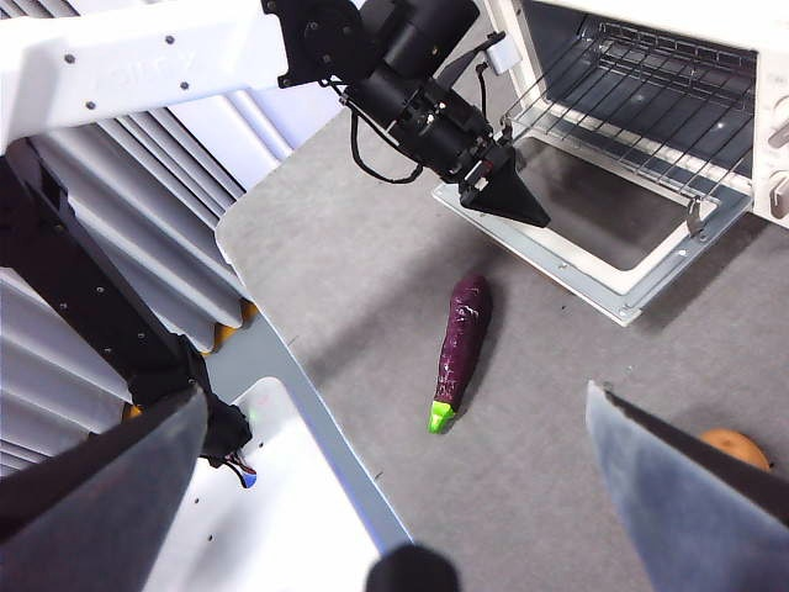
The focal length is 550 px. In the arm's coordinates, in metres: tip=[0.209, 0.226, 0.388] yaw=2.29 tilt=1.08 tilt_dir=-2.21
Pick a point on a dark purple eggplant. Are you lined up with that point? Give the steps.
Dark purple eggplant: at (462, 342)
Where the gripper would land, going straight down: below the image
Error right in the image ≈ -0.068 m
Error up in the image ≈ 0.240 m
Image right, in the arm's axes = (cos(yaw), sin(yaw)) = (cos(2.29), sin(2.29)) = (-0.659, 0.752)
Image up, in the arm's axes = (-sin(yaw), cos(yaw)) = (-0.752, -0.659)
Move = error right × image right + error up × image up = -0.068 × (-0.659, 0.752) + 0.240 × (-0.752, -0.659) = (-0.136, -0.209) m
Goal = tip + move = (0.209, 0.226) + (-0.136, -0.209) = (0.073, 0.017) m
Distance to move = √((-0.136)² + (-0.209)²) = 0.249 m
Lined up (within 0.02 m)? 0.249 ≥ 0.02, so no
